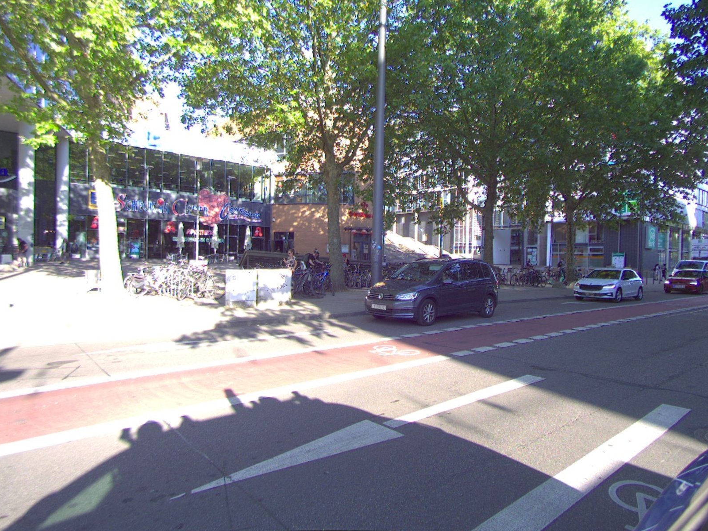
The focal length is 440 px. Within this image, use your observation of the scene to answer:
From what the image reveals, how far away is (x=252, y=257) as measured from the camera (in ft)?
95.4

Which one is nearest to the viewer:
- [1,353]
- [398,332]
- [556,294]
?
[1,353]

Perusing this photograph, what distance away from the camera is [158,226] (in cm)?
4147

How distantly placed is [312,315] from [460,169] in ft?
63.0

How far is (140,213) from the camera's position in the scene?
37724mm

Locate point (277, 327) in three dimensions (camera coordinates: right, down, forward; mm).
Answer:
(-1713, 1324, 9740)

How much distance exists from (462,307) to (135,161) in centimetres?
4285

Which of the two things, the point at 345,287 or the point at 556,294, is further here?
the point at 556,294

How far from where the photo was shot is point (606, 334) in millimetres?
9582

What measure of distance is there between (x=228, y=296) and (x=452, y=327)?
5935mm

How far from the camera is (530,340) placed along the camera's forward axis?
28.6ft

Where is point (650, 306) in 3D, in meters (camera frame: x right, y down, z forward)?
(10.67, 1.41, 16.34)

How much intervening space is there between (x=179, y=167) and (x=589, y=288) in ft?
137

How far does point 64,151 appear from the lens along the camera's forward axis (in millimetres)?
33127

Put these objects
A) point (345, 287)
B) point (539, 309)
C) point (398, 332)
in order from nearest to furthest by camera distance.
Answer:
point (398, 332) → point (539, 309) → point (345, 287)

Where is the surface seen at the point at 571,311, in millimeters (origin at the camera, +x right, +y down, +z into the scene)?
(6789, 1376, 14057)

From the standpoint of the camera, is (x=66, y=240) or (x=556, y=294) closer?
(x=556, y=294)

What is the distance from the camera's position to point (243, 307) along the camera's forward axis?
38.9ft

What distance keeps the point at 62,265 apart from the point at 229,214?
17653mm

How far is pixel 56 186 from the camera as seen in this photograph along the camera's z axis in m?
32.9

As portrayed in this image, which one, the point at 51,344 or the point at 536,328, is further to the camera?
the point at 536,328

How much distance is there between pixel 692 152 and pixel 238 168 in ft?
118

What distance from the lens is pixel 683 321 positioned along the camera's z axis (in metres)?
12.0
